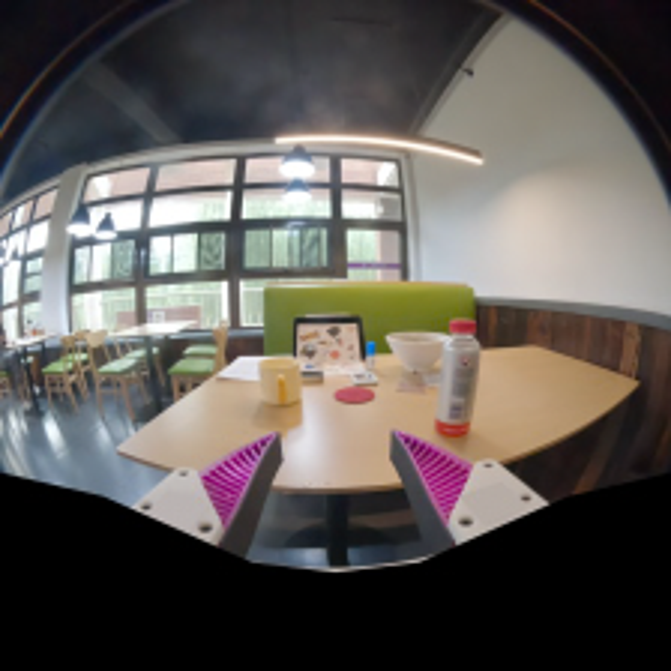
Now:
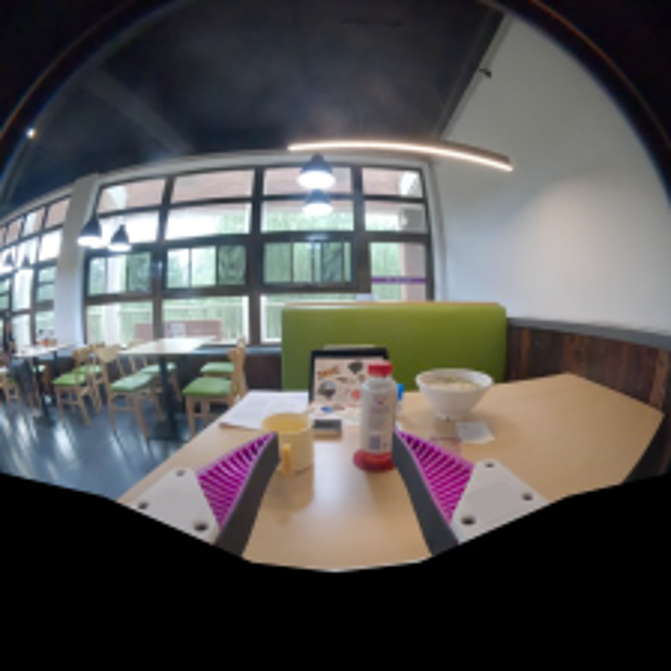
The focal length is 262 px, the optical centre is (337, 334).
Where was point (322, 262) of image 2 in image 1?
[300, 248]
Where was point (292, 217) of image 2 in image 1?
[270, 204]
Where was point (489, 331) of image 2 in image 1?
[458, 306]
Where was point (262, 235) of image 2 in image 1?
[242, 222]
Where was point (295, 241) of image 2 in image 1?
[274, 227]
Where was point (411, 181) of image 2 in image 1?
[389, 171]
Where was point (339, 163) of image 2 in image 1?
[320, 153]
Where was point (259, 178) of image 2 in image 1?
[240, 166]
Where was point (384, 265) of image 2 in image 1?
[360, 251]
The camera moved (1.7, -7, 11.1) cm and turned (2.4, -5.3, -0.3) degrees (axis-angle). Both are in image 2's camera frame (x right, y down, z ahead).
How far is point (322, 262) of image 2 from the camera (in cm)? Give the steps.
Match in image 1: (300, 248)
Lens distortion: small
Corrected for the turn = (300, 248) rotated by (-2.4, 5.3, 0.3) degrees = (325, 261)
Parallax in x = 325 - 322 = 3 px, too small to triangulate
Depth by eye: about 306.2 cm
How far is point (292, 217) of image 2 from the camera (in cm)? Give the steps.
Match in image 1: (270, 204)
Lens distortion: too large to triangulate
Depth by eye: about 297.6 cm
